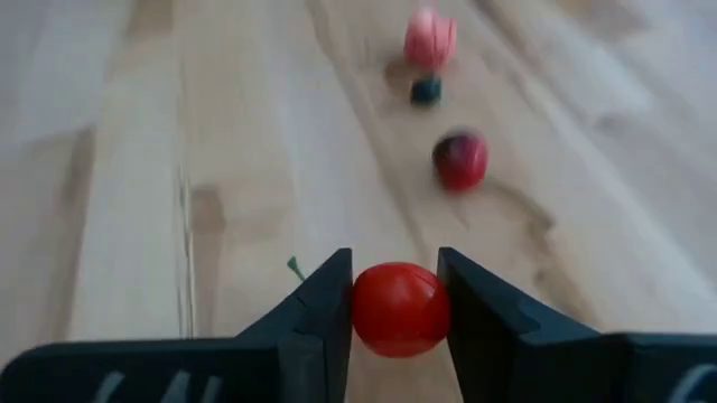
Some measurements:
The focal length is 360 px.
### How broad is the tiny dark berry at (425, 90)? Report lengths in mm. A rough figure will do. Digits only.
14

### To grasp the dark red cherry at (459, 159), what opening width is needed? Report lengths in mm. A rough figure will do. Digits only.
21

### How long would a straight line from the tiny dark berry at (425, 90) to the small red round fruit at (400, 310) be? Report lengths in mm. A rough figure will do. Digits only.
121

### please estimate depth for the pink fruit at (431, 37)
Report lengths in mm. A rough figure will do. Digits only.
179

